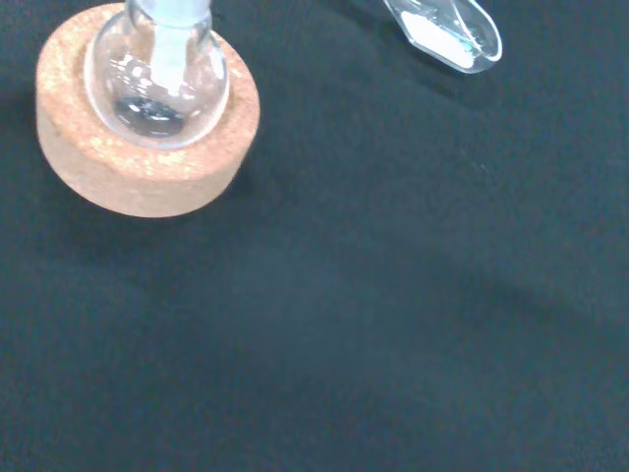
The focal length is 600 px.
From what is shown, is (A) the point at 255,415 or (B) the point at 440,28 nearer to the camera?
(A) the point at 255,415

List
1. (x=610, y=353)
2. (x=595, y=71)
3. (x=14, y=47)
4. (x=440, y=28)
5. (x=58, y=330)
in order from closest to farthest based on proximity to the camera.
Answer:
(x=58, y=330), (x=14, y=47), (x=610, y=353), (x=440, y=28), (x=595, y=71)

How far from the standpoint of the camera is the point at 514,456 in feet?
0.817

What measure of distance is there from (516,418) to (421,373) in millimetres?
48

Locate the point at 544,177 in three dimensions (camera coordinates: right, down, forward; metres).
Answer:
(0.123, -0.032, 0.328)

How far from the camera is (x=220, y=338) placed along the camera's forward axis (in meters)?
0.221

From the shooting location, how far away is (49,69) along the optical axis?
20.4 cm

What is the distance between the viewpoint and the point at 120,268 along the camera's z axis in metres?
0.218

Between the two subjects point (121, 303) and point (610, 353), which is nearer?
point (121, 303)

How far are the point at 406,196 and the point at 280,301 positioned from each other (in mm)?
87

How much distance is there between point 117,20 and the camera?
0.657 ft

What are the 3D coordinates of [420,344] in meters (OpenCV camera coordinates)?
(0.043, 0.045, 0.253)

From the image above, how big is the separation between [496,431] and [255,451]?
10.4cm

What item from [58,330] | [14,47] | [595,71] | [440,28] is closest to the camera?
[58,330]

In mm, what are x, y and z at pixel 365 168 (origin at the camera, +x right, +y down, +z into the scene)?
(22, -32, 282)

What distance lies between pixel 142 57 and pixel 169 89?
13 mm

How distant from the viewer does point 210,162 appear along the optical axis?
0.702ft

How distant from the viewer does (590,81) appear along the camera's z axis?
0.383m

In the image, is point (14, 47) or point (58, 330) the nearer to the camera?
point (58, 330)

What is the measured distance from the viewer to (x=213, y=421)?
208 millimetres

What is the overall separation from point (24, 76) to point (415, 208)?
174 millimetres

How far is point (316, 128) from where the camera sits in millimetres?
280
